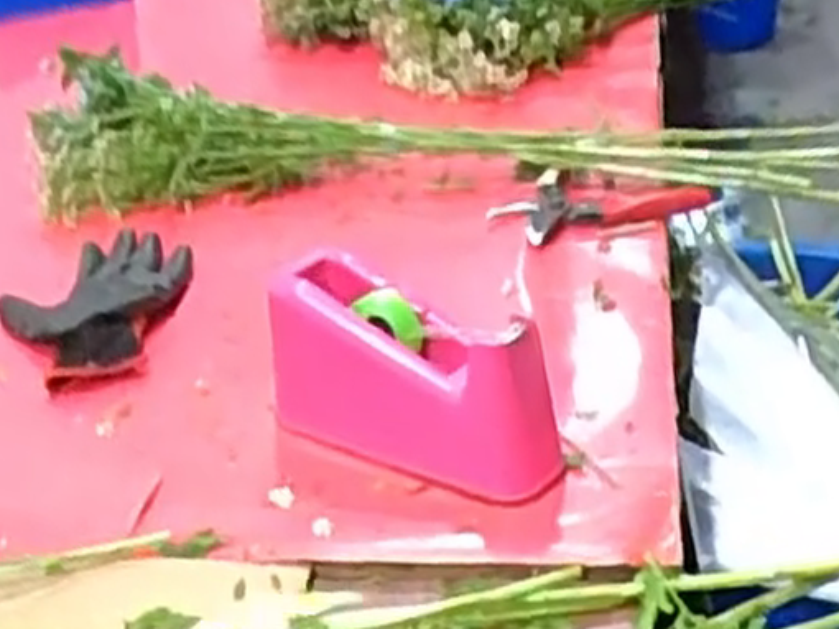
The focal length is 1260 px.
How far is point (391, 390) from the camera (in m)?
0.750
